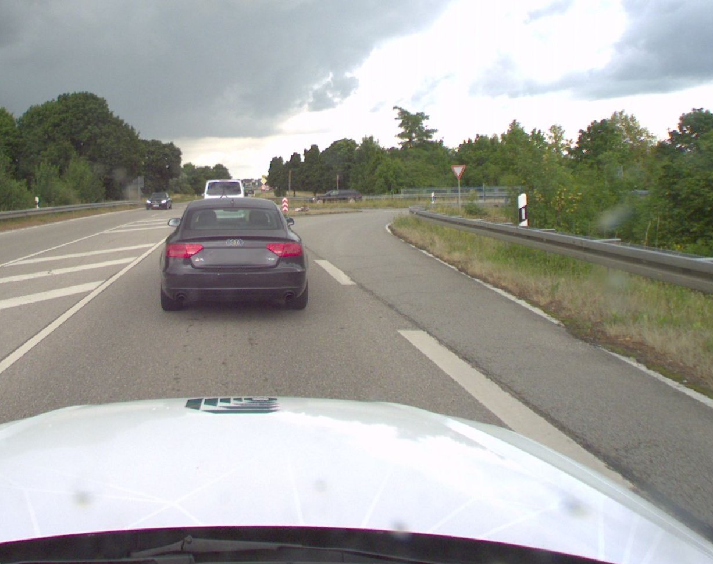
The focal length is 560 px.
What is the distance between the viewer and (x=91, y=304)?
7032 millimetres

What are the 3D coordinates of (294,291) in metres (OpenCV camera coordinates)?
(-0.72, 0.11, 6.28)

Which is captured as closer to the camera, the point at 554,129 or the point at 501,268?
the point at 501,268

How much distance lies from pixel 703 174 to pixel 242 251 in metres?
17.6

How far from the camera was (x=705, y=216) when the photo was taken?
63.8 feet

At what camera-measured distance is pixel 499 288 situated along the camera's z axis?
887 cm

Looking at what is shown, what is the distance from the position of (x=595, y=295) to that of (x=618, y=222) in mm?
25345

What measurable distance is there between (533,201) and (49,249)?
20.3 m

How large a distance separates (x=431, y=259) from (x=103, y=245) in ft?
29.1

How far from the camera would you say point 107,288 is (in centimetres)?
820

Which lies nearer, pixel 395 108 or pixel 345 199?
pixel 345 199

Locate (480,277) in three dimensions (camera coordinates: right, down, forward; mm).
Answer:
(1825, -117, 9776)

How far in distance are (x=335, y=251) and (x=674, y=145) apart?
60.4 metres

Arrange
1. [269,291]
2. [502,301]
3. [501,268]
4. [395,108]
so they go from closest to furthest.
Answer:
1. [269,291]
2. [502,301]
3. [501,268]
4. [395,108]

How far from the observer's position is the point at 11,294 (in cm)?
748

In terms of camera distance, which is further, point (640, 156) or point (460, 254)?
point (640, 156)

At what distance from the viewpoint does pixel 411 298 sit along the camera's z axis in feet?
26.3

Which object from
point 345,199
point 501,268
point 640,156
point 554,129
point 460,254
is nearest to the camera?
point 501,268

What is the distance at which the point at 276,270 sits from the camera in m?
6.17

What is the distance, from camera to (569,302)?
7493 millimetres

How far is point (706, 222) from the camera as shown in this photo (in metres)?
22.0

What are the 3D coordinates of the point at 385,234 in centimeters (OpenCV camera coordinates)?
(79, -157, 1925)

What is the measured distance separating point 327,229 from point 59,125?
4780 cm
